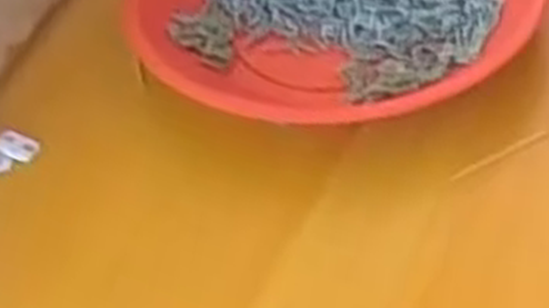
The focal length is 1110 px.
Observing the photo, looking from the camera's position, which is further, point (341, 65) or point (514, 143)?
point (341, 65)

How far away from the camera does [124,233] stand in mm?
457

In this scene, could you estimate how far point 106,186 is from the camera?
0.47 metres

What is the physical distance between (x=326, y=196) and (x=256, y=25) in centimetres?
12.3

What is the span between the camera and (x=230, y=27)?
53.2cm

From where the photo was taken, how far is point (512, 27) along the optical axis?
48.8 cm

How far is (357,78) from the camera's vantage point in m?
0.50

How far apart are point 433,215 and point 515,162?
44 mm

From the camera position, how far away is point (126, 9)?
1.774ft

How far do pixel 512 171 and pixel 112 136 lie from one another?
171 millimetres

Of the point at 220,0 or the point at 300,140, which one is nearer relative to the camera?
the point at 300,140

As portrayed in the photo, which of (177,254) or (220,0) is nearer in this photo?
(177,254)

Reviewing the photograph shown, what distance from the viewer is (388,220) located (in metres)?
0.44

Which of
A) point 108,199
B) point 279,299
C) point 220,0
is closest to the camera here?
point 279,299

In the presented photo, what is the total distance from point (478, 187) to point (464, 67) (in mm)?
62

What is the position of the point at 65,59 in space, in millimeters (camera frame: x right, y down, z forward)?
(-99, -45, 539)

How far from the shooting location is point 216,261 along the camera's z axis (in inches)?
17.26

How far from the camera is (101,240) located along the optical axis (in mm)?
457

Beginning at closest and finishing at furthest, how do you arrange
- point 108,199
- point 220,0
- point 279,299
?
point 279,299
point 108,199
point 220,0

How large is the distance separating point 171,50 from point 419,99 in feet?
0.39

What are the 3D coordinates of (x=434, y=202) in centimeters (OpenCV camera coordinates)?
(6.4, 2.0, 44.2)

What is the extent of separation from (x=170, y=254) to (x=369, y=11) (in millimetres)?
158

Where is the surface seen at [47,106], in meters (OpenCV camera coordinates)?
(-0.102, -0.022, 0.515)
